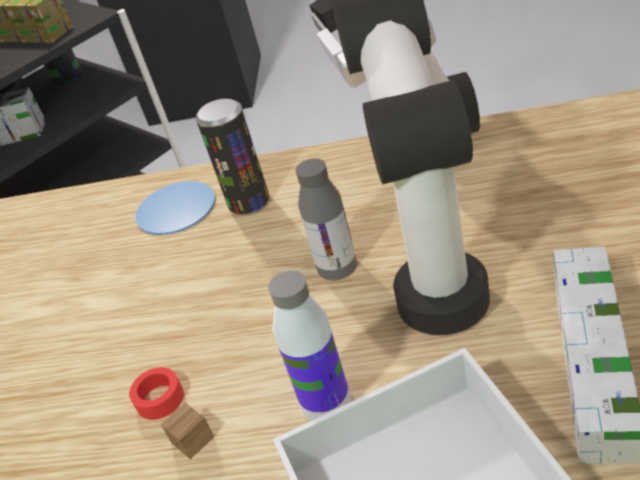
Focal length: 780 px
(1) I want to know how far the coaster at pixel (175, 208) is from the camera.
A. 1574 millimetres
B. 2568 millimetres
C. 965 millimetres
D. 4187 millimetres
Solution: C
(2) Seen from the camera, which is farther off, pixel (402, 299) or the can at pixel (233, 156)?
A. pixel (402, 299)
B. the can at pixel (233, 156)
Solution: B
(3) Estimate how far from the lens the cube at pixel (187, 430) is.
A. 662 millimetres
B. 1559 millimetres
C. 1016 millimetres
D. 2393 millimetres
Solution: A
